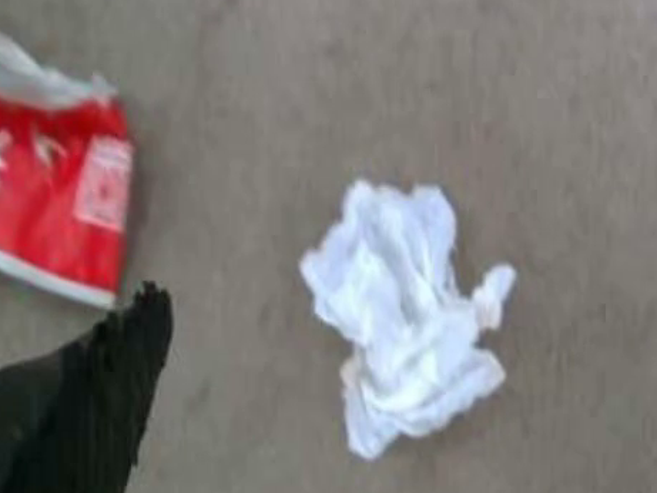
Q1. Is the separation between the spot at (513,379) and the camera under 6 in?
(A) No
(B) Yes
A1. (A)

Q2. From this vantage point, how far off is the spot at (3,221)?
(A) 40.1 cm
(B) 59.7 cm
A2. (A)

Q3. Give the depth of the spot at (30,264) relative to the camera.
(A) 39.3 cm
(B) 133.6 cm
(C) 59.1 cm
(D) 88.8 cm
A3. (A)

